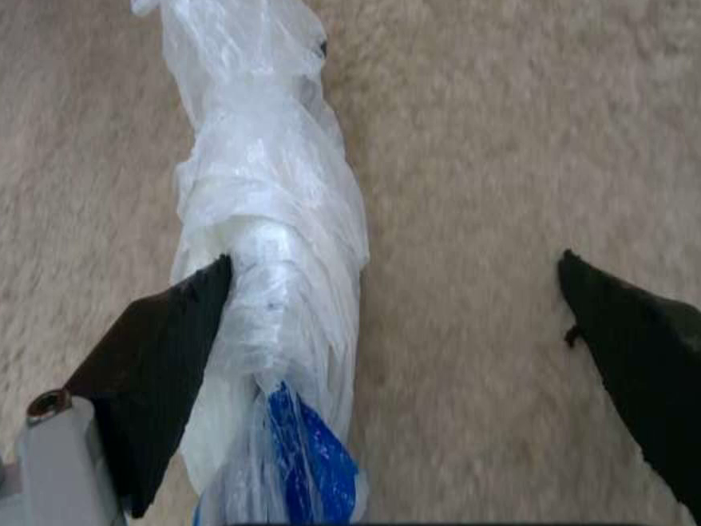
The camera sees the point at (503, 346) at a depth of 109 millimetres.
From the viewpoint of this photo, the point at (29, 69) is 209 millimetres away.
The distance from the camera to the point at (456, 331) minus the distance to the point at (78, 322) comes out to -43 millimetres.
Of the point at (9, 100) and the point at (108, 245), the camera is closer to the point at (108, 245).
